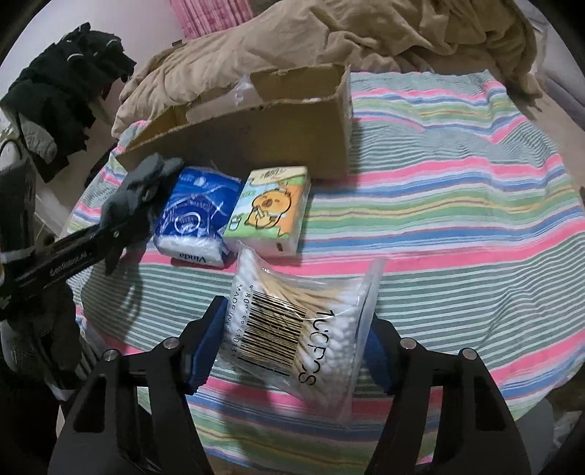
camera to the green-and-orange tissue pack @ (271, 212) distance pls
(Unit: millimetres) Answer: approximately 135 mm
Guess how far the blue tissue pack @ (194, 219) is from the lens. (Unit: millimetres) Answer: approximately 150 mm
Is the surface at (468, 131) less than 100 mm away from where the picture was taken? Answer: no
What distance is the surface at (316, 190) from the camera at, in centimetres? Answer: approximately 17.6 cm
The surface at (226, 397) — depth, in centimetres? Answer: approximately 11.9 cm
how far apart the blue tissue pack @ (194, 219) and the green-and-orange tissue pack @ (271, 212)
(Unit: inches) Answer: approximately 2.3 in
